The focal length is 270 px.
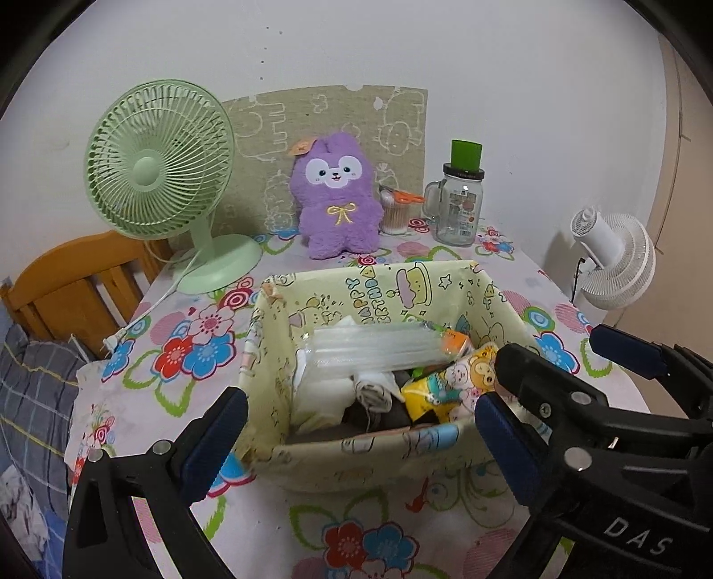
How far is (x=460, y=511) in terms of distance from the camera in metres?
0.16

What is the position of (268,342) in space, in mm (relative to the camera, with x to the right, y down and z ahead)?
(-66, 22, 191)

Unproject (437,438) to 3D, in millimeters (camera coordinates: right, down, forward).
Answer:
(37, 60, 117)

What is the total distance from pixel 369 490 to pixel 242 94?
57.9 centimetres

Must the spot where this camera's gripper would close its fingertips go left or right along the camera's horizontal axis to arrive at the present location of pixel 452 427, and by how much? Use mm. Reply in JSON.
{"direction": "right", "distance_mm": 45}

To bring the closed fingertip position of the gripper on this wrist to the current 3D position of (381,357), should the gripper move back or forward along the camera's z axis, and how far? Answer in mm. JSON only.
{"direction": "forward", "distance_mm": 49}

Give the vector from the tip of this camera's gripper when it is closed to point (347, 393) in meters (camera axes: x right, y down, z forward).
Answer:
(-0.008, 0.018, 0.041)

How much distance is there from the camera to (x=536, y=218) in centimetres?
59.3

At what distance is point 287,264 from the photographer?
421mm

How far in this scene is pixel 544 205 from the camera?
567 mm

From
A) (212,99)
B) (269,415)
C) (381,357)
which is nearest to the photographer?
(269,415)

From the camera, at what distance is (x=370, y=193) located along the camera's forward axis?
0.41 meters

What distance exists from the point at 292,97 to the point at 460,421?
20.29 inches

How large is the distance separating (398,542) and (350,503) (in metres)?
0.05

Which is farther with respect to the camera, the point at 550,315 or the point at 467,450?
the point at 550,315

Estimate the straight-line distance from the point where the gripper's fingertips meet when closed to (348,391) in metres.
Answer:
0.04

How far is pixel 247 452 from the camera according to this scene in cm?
11.1

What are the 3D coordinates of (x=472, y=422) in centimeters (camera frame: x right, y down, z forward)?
(5.6, 5.5, 12.1)

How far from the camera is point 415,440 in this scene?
0.12 metres

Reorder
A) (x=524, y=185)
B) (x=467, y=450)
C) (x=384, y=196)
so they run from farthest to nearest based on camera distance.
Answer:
(x=524, y=185) → (x=384, y=196) → (x=467, y=450)

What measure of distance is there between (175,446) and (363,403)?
126 mm

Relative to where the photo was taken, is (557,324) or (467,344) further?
(557,324)

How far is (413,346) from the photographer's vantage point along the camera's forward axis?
18.5 cm

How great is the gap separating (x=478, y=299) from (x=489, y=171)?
17.49 inches

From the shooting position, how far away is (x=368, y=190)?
1.346 feet

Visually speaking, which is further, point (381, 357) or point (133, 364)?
point (133, 364)
